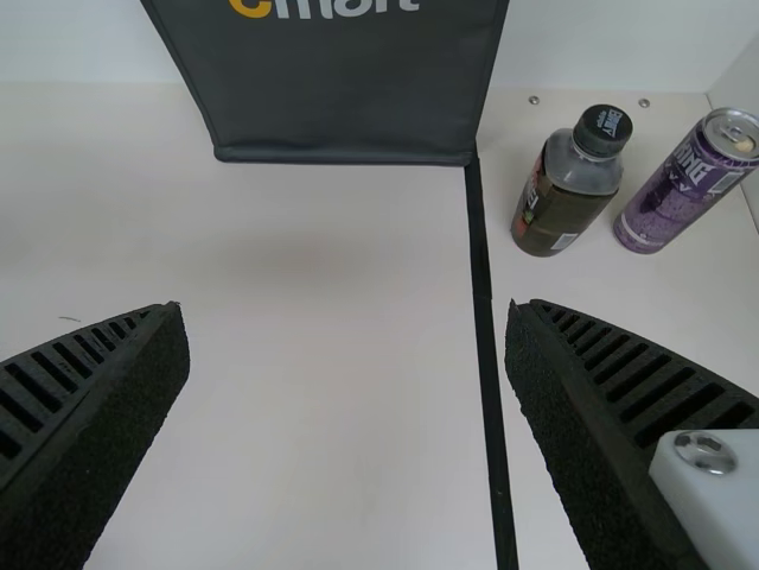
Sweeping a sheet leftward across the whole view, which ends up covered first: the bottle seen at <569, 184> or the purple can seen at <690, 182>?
The purple can.
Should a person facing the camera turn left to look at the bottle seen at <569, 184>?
Yes.
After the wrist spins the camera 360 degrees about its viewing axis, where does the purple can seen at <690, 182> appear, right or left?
Right.
